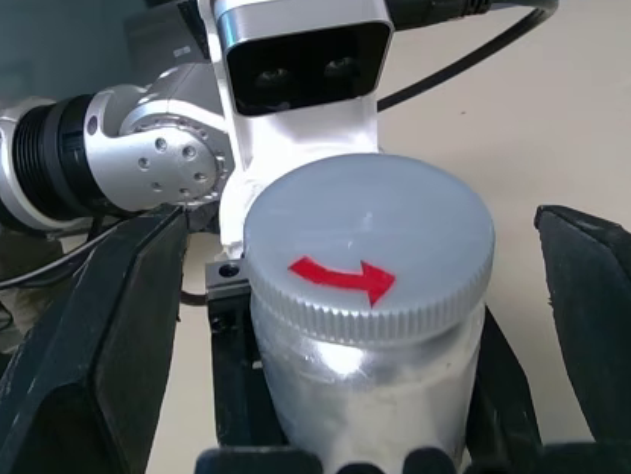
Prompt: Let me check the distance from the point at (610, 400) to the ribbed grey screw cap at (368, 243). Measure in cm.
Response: 4.8

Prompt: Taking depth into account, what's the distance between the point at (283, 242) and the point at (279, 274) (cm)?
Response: 0.9

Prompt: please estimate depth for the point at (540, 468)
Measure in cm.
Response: 6.3

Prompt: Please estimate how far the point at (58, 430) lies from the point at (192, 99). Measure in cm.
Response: 18.9

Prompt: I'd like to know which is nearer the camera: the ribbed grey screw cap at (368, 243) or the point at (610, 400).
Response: point at (610, 400)

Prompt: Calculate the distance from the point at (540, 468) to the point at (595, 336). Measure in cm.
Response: 4.3

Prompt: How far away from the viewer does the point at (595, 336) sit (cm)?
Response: 9.9

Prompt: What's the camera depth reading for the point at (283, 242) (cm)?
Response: 11.8

